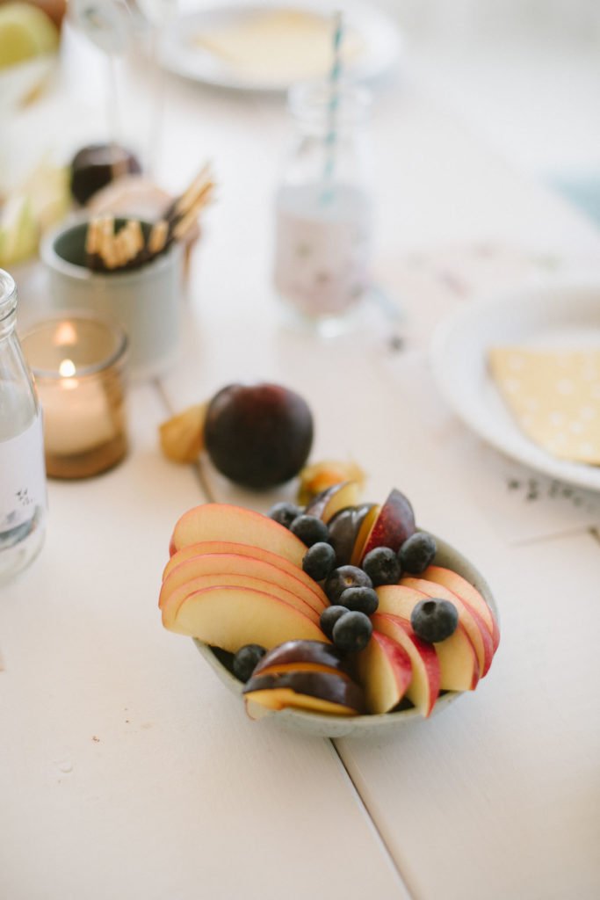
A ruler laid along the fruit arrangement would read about 13.9 cm.
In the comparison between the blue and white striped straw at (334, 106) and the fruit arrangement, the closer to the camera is the fruit arrangement.
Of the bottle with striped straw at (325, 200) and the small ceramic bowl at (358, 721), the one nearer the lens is the small ceramic bowl.
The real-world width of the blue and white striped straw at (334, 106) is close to 0.5 cm.
